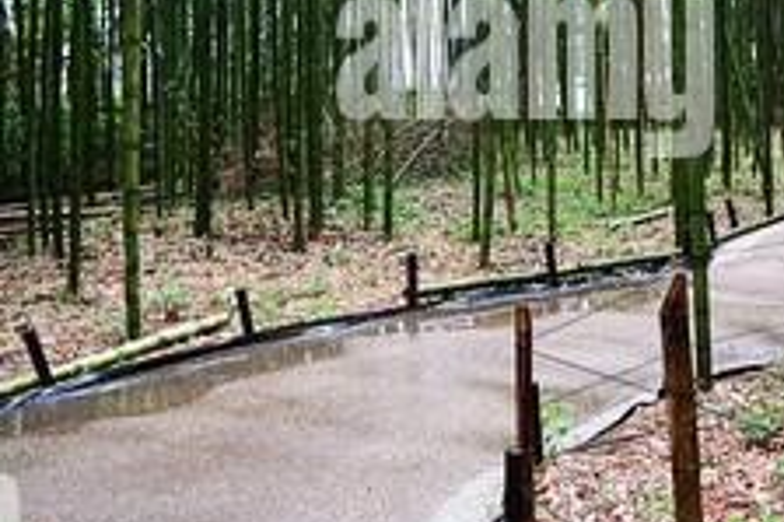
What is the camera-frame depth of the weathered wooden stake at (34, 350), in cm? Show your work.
Opposite edges: (25, 323), (49, 386)
True size across the view: about 29.8 cm
Size in the image = sqrt((49 - 25)^2 + (386 - 323)^2) = 67 px
Focal length: about 1110 px
Distance from the camera = focal length * true size / size in the image = 1110 * 29.8 / 67 = 493.7 cm
